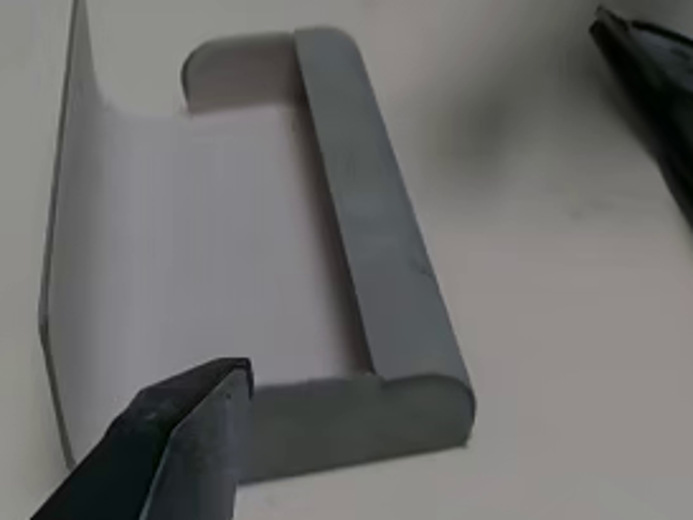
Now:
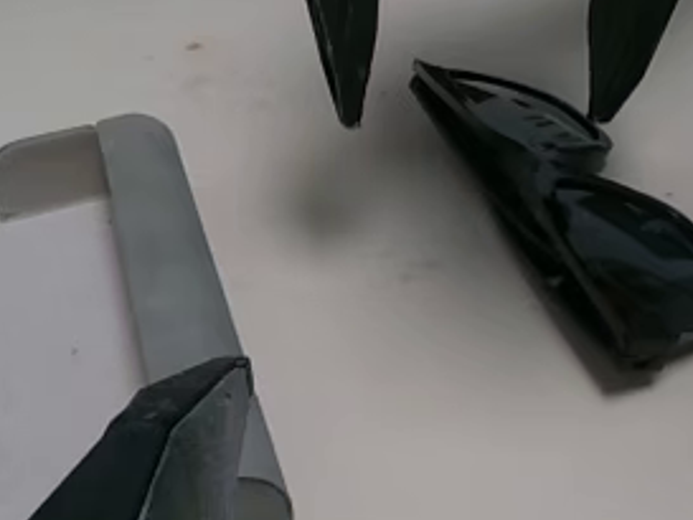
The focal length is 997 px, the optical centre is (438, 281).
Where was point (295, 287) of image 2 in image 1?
[472, 210]
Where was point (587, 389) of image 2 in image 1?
out of view
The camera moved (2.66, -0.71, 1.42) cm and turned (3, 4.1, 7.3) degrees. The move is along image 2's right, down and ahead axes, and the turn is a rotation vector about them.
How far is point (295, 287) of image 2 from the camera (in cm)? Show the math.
Same point in image 1: (472, 210)
Lens distortion: small
With the camera's turn undone = (472, 210) rotated by (-3, -4.1, -7.3) degrees = (395, 263)
Parallax in x = 395 - 295 = 100 px
Pixels from centre = 395 - 438 = -43 px
Depth = (focal length * move right - pixels from centre * move ahead) / parallax = (997 * 2.66 - (-43) * 1.42) / 100 = (2652.02 - (-61.06)) / 100 = 2713.08 / 100 = 27.1 cm
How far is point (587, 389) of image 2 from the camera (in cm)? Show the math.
Same point in image 1: out of view, so can't triangulate
Depth: about 23.4 cm
